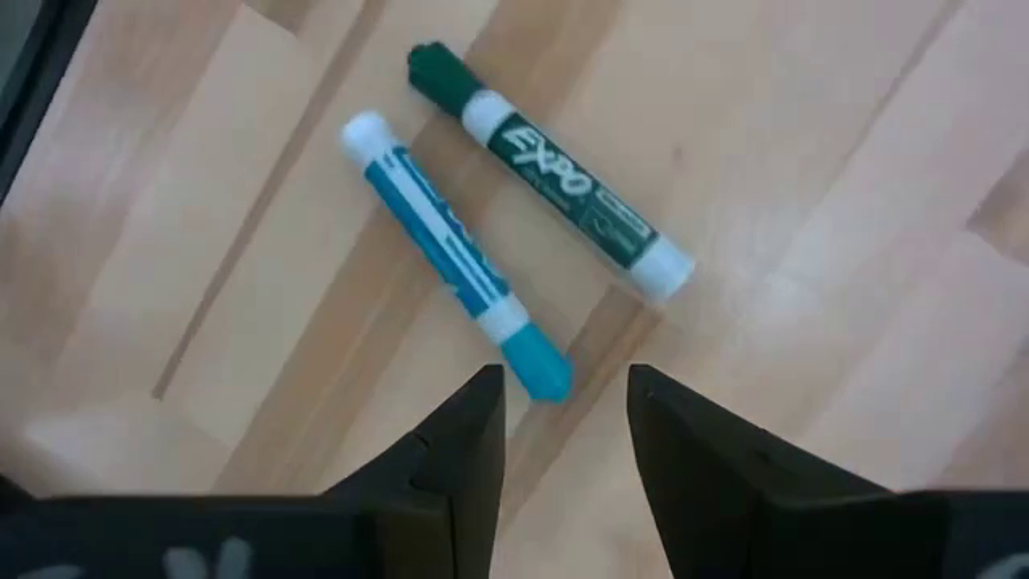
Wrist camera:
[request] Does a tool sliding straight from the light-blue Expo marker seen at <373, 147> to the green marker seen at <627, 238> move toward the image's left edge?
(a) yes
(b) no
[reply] b
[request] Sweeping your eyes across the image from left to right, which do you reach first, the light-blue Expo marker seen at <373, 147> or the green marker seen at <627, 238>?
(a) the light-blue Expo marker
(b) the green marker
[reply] a
